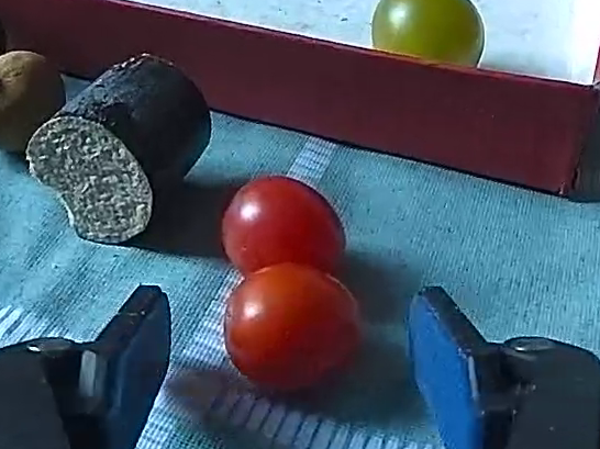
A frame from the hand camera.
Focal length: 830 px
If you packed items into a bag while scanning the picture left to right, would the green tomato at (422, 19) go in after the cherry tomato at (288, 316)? Yes.
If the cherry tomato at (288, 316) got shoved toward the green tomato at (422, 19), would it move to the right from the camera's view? Yes.
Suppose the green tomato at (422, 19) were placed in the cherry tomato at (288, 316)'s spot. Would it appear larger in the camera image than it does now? Yes.
